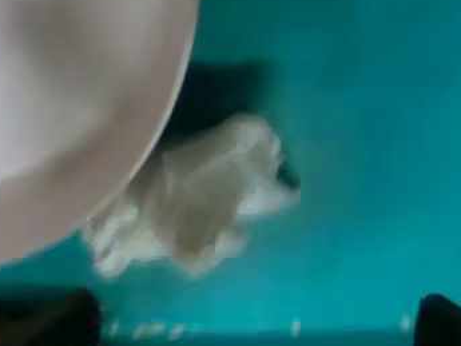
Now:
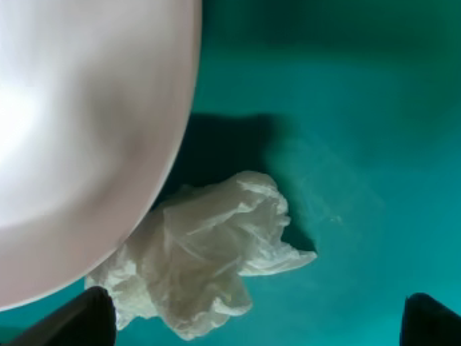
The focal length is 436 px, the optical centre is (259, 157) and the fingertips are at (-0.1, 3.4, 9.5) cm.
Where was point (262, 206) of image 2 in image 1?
[258, 146]
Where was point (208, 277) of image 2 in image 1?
[210, 214]
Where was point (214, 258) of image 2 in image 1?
[214, 197]
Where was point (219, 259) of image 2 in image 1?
[219, 198]
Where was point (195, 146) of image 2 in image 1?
[188, 92]
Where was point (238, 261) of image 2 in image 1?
[236, 198]
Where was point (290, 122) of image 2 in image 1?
[279, 69]
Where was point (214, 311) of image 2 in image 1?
[218, 245]
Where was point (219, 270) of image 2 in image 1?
[220, 208]
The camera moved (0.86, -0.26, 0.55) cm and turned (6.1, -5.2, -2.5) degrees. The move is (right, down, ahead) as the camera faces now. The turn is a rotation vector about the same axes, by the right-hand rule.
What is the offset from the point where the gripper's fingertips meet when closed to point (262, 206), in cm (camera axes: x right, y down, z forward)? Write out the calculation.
Match in image 1: (258, 146)
Lens distortion: small
With the camera's turn undone = (258, 146) rotated by (-6.1, 5.2, 2.5) degrees = (297, 193)
Disparity in x = 297 - 262 = 35 px
Pixels from centre = 297 - 259 = 38 px
Depth = (focal length · move right - pixels from centre · move ahead) / disparity = (436 · 0.86 - 38 · 0.55) / 35 = (374.96 - 20.9) / 35 = 354.06 / 35 = 10.1 cm
Right of the camera = (x - centre x) · depth / focal length = (262 - 259) · 10.1 / 436 = 0.1 cm
Down from the camera = (y - centre y) · depth / focal length = (206 - 157) · 10.1 / 436 = 1.1 cm
From the fingertips = (right, down, depth) - fingertips = (0.1, 1.1, 10.1) - (-0.1, 3.4, 9.5) = (0.2, -2.3, 0.6) cm
Would the fingertips close on that exact spot? maybe
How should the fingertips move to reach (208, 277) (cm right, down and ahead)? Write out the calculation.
Match in image 1: (210, 214)
Lens distortion: small
With the camera's turn undone = (210, 214) rotated by (-6.1, 5.2, 2.5) degrees = (246, 260)
Disparity in x = 246 - 208 = 38 px
Pixels from centre = 246 - 259 = -13 px
Depth = (focal length · move right - pixels from centre · move ahead) / disparity = (436 · 0.86 - (-13) · 0.55) / 38 = (374.96 - (-7.15)) / 38 = 382.11 / 38 = 10.1 cm
Right of the camera = (x - centre x) · depth / focal length = (208 - 259) · 10.1 / 436 = -1.2 cm
Down from the camera = (y - centre y) · depth / focal length = (277 - 157) · 10.1 / 436 = 2.8 cm
From the fingertips = (right, down, depth) - fingertips = (-1.2, 2.8, 10.1) - (-0.1, 3.4, 9.5) = (-1.1, -0.6, 0.6) cm
Would the fingertips close on that exact spot? maybe
